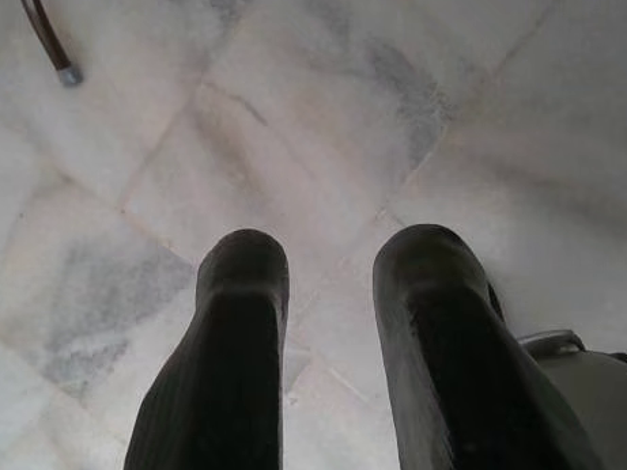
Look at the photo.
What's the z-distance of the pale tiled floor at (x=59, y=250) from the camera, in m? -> 0.654 metres.
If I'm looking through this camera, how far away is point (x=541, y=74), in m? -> Estimated at 0.566 metres.
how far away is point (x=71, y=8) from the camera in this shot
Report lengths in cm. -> The camera is 63.9 centimetres from point (x=71, y=8).
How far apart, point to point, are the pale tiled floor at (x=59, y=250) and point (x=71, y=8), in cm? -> ~28.6 centimetres
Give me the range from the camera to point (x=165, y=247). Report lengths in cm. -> 63.1 centimetres or so.
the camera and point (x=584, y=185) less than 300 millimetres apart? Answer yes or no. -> no
